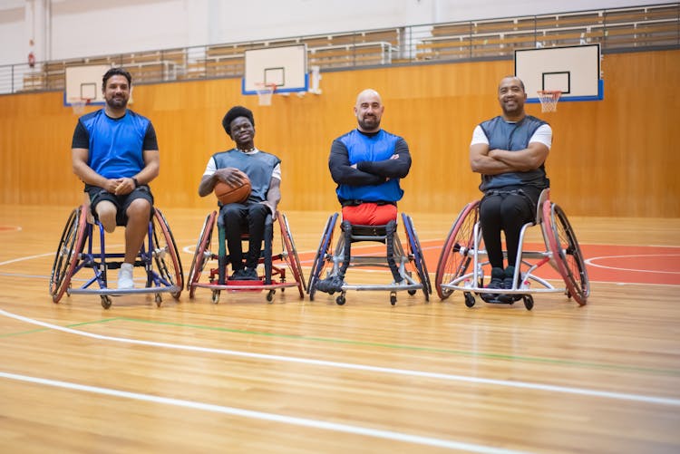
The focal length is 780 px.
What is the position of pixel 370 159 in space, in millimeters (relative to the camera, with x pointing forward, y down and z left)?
(4332, -376, -168)

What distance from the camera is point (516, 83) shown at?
162 inches

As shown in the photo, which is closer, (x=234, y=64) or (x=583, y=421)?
(x=583, y=421)

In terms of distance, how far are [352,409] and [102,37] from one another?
16.5 m

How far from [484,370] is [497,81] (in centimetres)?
1067

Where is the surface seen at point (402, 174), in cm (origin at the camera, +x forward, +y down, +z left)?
(421, -28, -33)

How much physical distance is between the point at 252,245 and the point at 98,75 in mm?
12243

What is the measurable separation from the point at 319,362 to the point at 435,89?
1097cm

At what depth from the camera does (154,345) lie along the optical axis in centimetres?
306

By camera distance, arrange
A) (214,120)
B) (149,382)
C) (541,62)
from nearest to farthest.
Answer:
1. (149,382)
2. (541,62)
3. (214,120)

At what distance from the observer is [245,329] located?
136 inches

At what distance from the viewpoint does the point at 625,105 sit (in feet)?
39.3

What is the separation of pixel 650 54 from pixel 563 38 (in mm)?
1322

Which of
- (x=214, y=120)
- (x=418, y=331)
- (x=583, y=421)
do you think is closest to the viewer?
(x=583, y=421)

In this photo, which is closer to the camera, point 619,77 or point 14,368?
point 14,368

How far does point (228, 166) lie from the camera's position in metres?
4.39

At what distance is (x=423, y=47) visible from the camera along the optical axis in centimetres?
1321

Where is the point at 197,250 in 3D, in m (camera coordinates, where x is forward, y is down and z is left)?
(4.26, 0.13, 0.78)

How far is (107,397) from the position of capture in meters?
2.28

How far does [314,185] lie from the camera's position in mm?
14383

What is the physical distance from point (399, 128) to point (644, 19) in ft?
13.9

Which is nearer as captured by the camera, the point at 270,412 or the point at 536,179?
the point at 270,412

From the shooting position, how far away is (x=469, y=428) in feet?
6.51
